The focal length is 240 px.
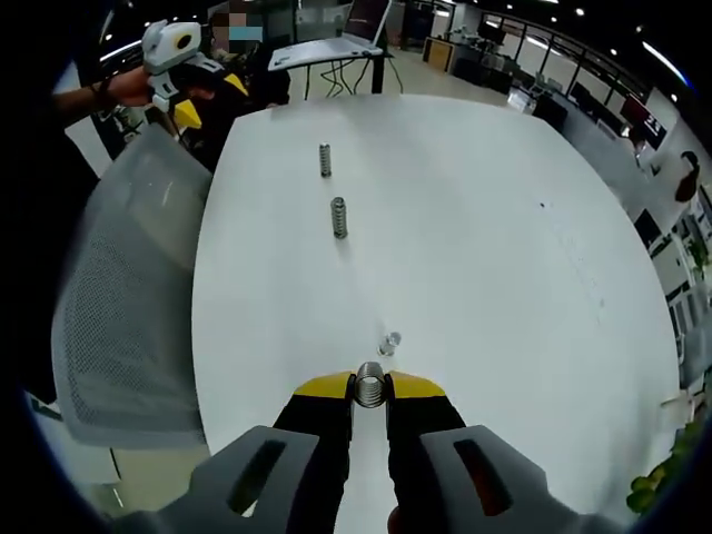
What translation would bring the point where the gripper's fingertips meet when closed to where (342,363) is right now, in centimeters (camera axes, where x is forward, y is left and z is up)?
(8.9, 2.6, -2.6)

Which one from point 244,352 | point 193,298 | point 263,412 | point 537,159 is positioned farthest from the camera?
point 537,159

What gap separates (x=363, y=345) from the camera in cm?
22.4

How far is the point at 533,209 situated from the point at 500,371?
0.297m

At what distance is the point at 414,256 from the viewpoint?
0.901 ft

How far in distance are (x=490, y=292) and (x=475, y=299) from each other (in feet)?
0.082

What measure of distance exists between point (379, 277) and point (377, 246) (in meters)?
0.041

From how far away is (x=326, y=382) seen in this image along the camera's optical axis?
99 mm

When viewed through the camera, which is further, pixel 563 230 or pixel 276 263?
pixel 563 230

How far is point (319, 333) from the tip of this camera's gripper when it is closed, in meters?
0.114

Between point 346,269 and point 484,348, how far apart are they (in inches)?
7.00

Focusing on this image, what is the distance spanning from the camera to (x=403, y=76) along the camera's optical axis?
2.788m

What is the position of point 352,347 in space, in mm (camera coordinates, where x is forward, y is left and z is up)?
(222, 12, -74)

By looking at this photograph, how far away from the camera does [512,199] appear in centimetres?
34.1

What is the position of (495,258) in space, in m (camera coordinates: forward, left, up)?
(0.280, -0.174, 0.018)

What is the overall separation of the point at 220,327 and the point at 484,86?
17.692ft

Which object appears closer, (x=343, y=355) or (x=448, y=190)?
(x=343, y=355)

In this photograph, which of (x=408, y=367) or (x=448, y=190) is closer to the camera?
(x=408, y=367)

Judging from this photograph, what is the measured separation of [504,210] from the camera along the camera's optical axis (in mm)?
325

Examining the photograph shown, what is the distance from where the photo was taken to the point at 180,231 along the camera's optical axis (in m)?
0.291

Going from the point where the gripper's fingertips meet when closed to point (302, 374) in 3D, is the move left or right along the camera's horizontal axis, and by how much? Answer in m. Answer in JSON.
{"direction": "left", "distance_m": 0.065}

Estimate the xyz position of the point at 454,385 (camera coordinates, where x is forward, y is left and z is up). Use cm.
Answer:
(20.6, -9.0, -11.4)

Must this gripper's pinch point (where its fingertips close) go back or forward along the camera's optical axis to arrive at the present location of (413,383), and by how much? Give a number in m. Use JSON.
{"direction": "back", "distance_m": 0.028}

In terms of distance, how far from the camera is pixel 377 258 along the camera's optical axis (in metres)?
0.271

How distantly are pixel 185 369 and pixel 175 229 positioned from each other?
0.215m

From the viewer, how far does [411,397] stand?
0.084 m

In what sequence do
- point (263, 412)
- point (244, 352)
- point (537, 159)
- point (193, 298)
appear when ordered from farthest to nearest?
1. point (537, 159)
2. point (193, 298)
3. point (244, 352)
4. point (263, 412)
